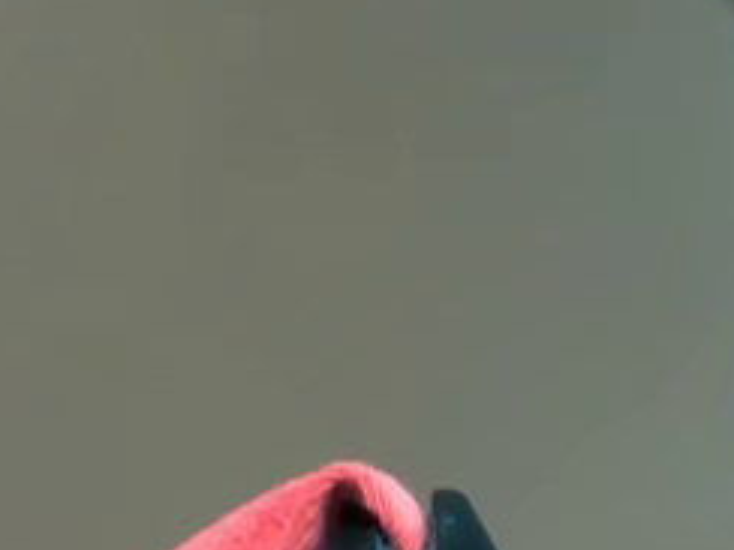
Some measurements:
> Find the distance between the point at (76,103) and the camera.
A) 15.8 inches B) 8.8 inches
A
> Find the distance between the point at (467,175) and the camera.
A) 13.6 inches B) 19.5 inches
B
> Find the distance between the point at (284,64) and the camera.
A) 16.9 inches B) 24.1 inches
A
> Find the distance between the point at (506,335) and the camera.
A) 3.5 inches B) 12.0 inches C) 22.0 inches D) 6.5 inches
C
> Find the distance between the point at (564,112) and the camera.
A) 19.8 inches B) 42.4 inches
A
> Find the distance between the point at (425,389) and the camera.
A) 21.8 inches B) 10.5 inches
A
